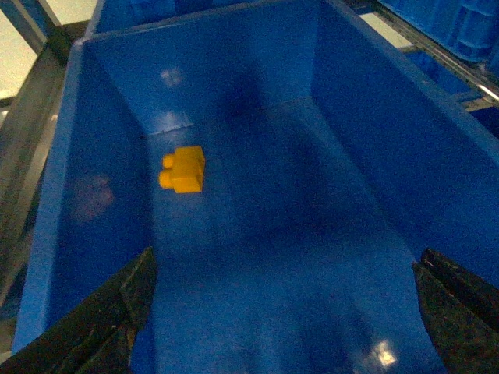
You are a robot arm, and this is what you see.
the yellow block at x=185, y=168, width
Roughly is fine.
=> Around 6 centimetres.
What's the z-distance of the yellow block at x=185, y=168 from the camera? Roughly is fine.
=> Around 44 centimetres.
